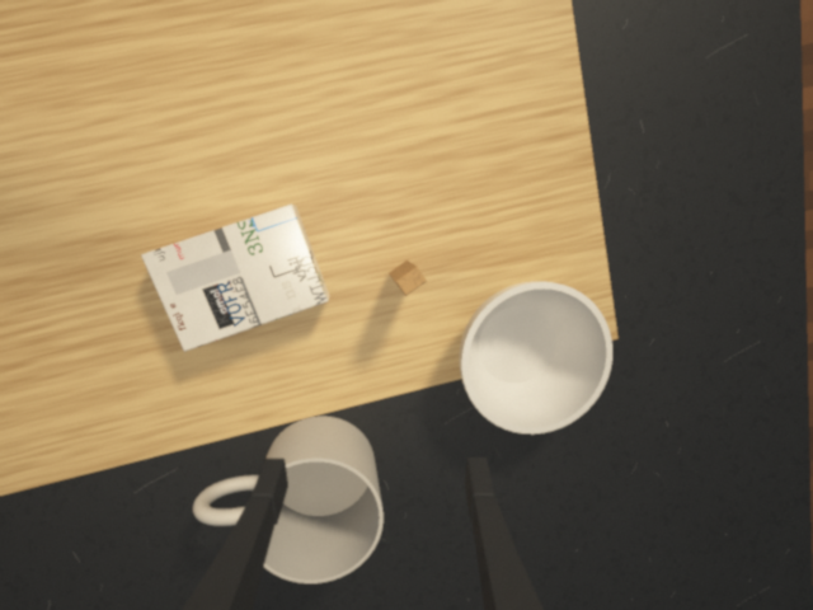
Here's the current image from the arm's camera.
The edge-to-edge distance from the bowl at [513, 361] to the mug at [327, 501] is 8.4 cm.
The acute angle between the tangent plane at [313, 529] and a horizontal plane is 88 degrees.
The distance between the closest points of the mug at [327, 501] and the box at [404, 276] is 11.2 cm.
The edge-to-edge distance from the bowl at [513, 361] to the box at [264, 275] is 9.7 cm.
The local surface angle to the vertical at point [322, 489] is 90 degrees.
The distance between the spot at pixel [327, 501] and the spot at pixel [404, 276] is 20.0 cm.
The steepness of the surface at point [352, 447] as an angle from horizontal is 88 degrees.
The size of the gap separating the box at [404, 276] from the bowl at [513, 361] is 4.5 cm.
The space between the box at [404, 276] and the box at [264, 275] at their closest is 4.7 cm.
